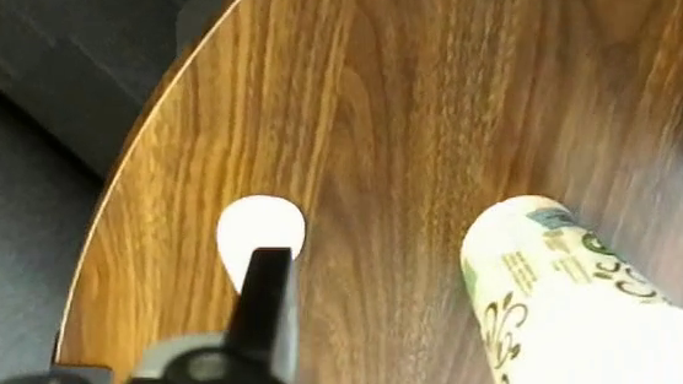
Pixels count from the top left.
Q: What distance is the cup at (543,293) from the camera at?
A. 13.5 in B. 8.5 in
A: A. 13.5 in
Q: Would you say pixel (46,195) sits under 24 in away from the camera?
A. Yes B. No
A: B. No
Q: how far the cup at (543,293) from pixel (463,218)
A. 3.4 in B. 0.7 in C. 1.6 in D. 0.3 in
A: A. 3.4 in
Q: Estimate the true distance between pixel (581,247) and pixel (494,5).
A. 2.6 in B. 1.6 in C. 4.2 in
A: C. 4.2 in
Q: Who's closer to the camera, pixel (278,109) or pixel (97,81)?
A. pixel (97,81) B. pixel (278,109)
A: B. pixel (278,109)
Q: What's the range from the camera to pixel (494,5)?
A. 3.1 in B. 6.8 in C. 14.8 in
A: C. 14.8 in
